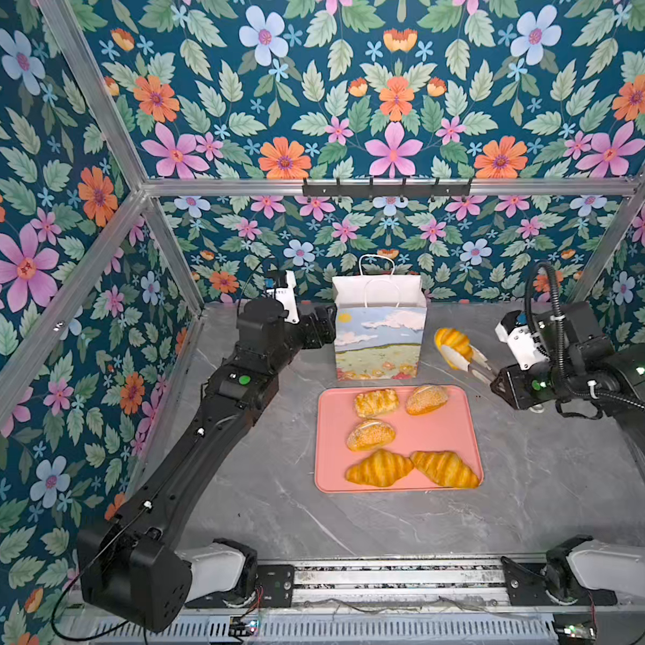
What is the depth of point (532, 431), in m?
0.960
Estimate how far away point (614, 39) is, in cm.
73.0
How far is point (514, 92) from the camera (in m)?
0.798
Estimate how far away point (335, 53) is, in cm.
74.2
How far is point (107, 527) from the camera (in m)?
0.403
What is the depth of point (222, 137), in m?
0.868
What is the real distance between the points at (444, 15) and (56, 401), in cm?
99.4
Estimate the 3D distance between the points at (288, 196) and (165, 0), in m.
0.408
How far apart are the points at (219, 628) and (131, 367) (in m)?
0.599
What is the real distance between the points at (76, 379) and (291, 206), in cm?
61.3
